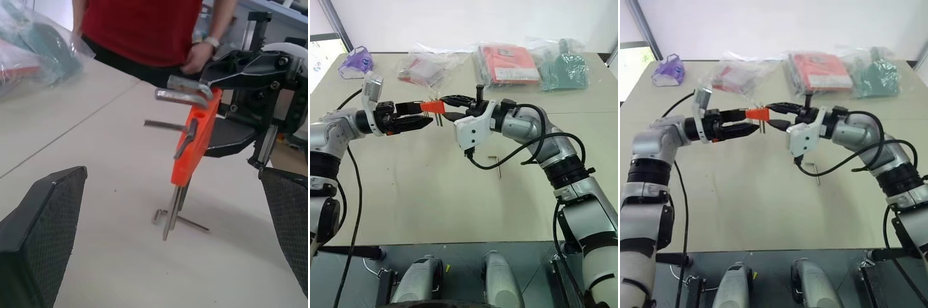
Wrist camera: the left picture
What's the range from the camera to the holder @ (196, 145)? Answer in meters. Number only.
0.107
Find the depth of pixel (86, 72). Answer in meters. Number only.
0.634
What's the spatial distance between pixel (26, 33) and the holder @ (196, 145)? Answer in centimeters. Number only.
50.4
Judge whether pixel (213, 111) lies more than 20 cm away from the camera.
no
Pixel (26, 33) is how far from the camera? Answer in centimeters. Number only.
47.4
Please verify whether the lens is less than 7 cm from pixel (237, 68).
no
